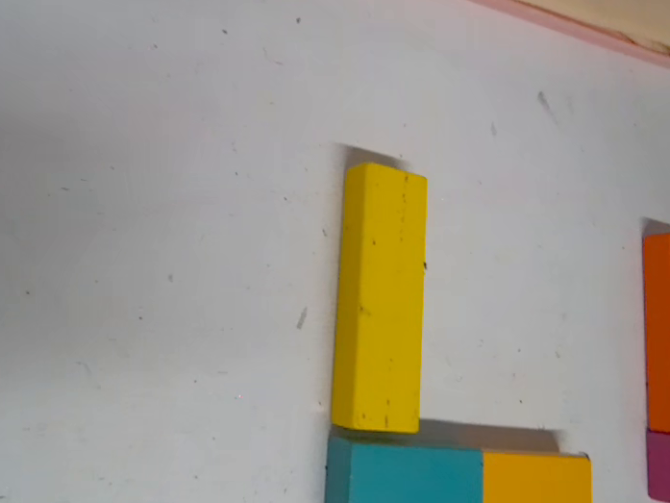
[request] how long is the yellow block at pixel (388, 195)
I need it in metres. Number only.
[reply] 0.089
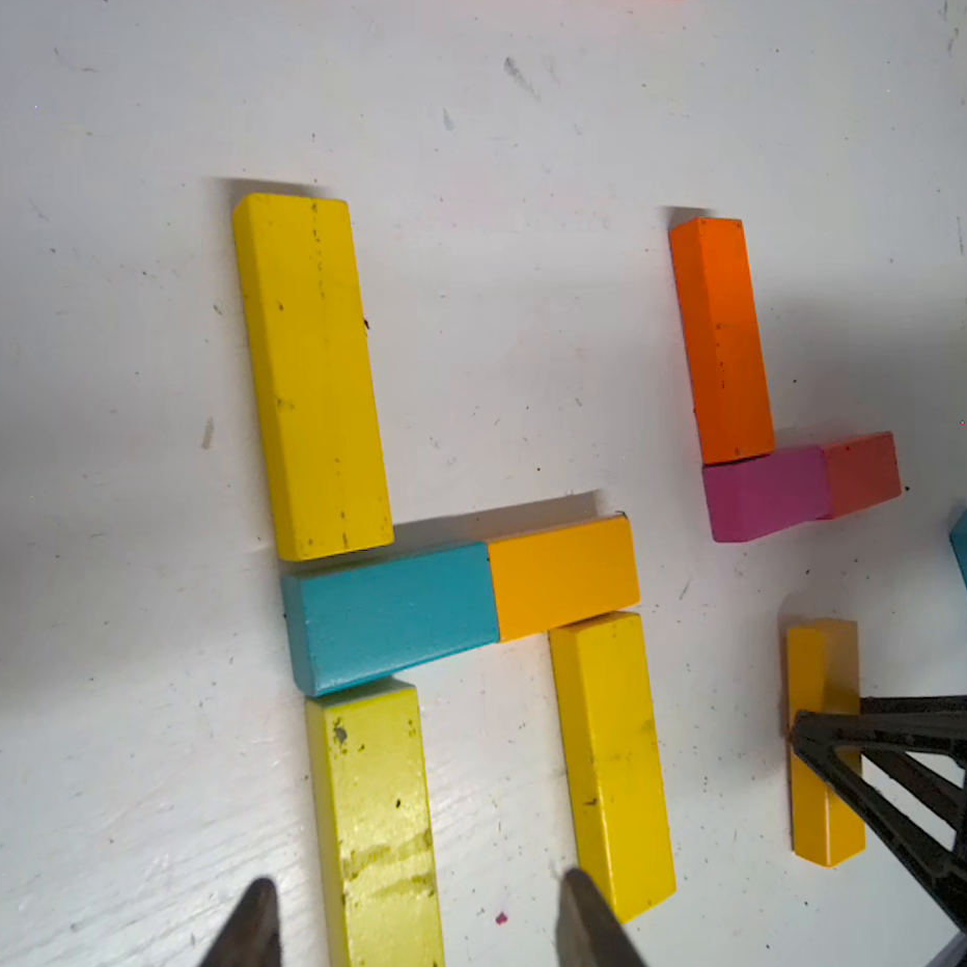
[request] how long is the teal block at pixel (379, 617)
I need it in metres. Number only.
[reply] 0.061
